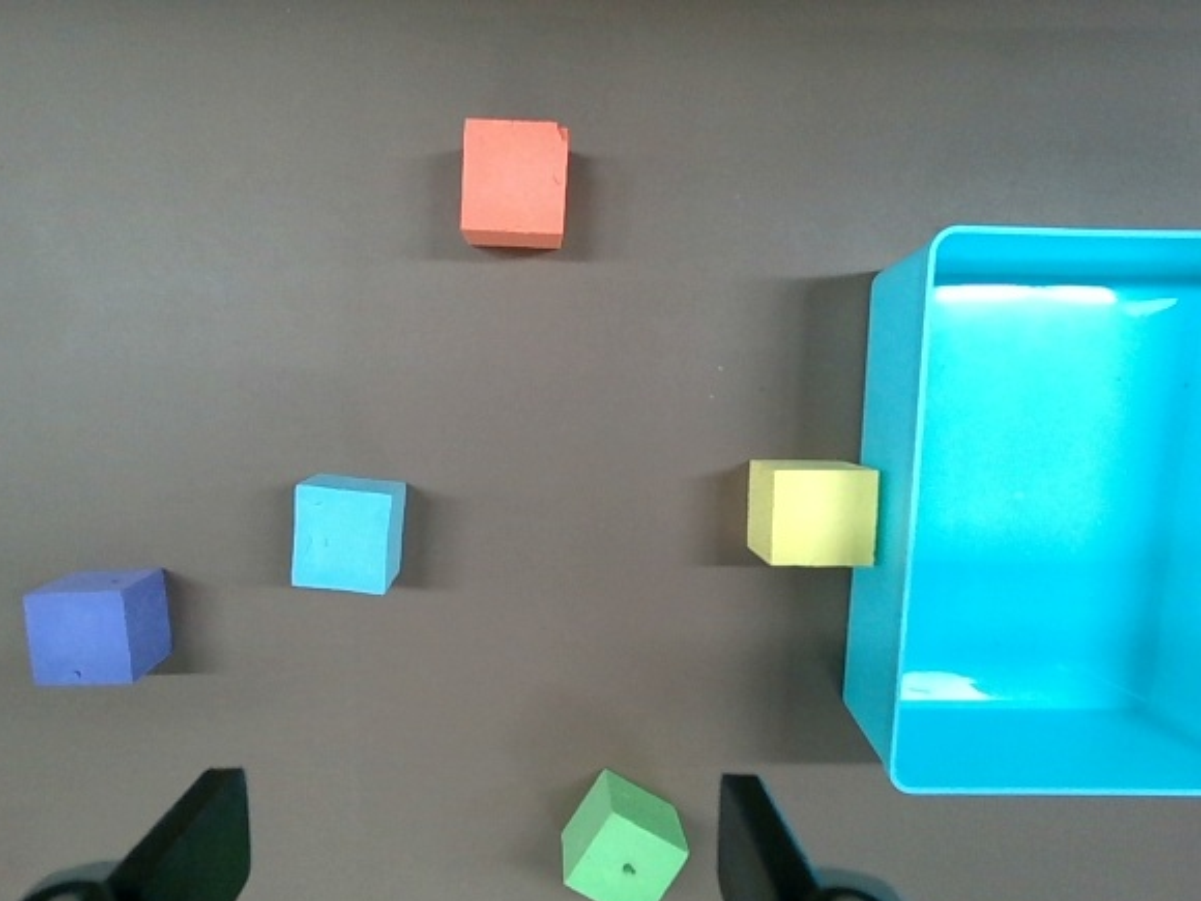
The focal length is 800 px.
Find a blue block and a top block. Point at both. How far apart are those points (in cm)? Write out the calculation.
Blue block: at (98, 626), depth: about 49.2 cm
Top block: at (512, 177), depth: about 45.3 cm
Offset across the image: about 36.7 cm
Depth offset = 49.2 - 45.3 = 3.9 cm
Total distance = sqrt(offset across the image^2 + depth offset^2) = sqrt(36.7^2 + 3.9^2) = 36.9 cm
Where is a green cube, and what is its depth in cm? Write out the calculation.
Pixel: (624, 839)
Edge pixels: (594, 899), (652, 796)
Size in pixels = sqrt((652 - 594)^2 + (899 - 796)^2) = 118 px
Physical size: about 7.7 cm
Depth = focal length * physical size / size in pixels = 800 * 7.7 / 118 = 52.2 cm
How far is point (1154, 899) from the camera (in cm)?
58.9
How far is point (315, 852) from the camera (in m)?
0.58
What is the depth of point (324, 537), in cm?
48.5
